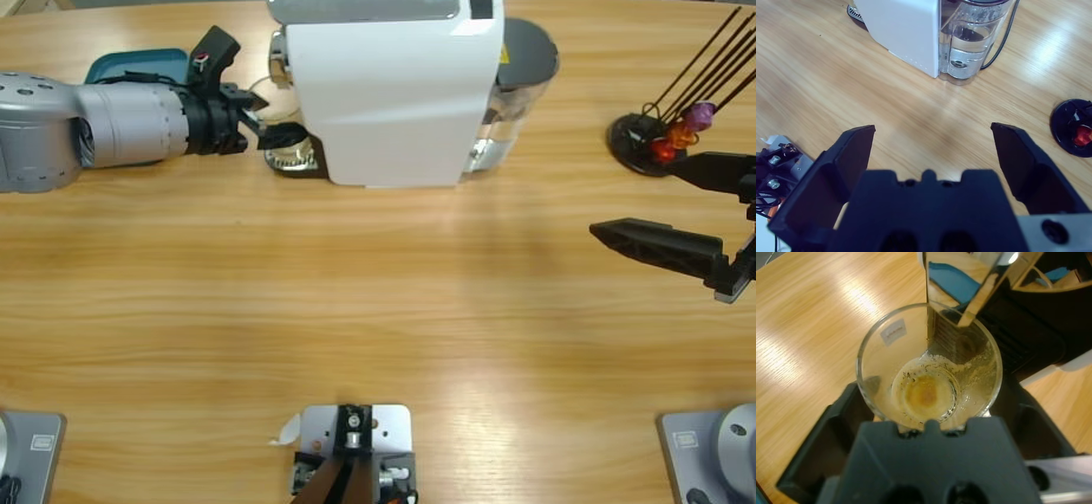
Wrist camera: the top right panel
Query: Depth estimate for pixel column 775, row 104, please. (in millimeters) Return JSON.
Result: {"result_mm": 326}
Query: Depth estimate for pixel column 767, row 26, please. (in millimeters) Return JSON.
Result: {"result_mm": 377}
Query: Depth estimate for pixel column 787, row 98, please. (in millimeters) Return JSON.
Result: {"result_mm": 327}
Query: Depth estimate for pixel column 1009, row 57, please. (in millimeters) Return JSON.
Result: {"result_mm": 322}
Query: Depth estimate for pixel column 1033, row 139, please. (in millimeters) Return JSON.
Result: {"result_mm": 286}
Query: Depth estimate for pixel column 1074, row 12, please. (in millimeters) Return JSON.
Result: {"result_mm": 337}
